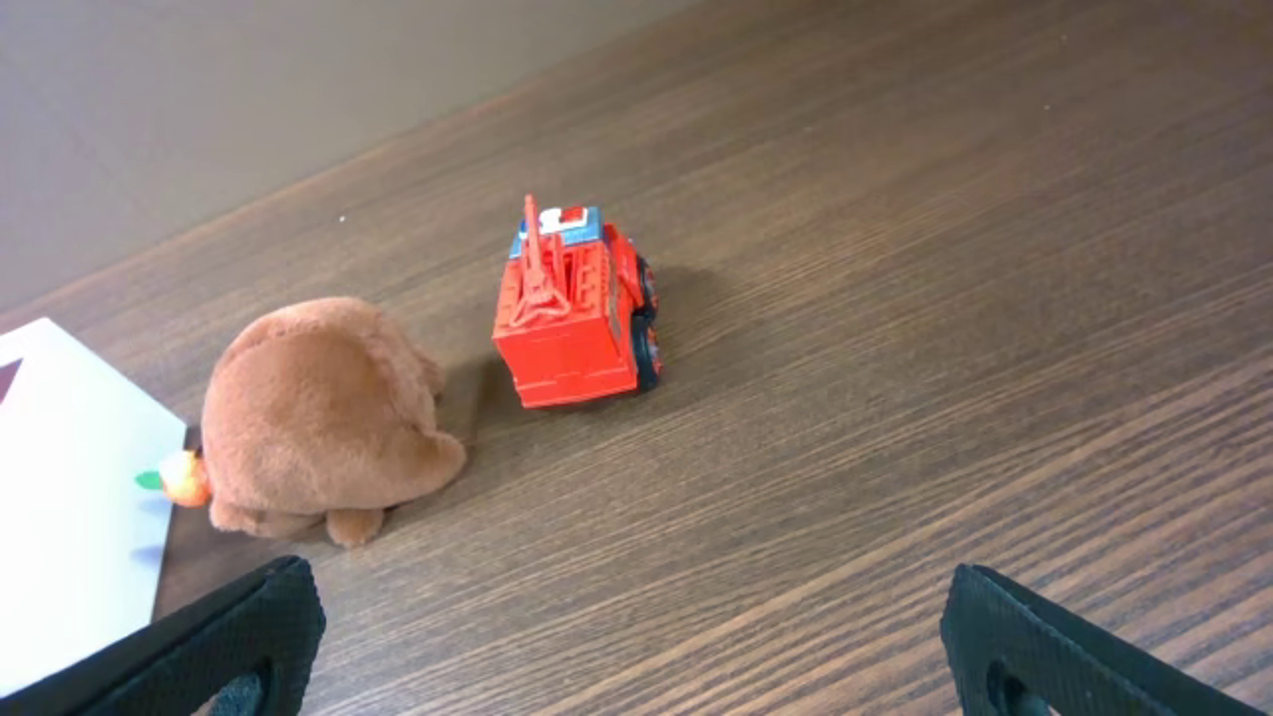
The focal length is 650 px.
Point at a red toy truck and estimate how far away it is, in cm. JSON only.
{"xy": [577, 309], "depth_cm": 24.4}
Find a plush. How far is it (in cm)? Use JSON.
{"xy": [329, 448], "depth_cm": 24.2}
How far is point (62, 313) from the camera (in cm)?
51.4
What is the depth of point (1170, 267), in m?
0.27
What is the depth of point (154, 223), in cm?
54.8
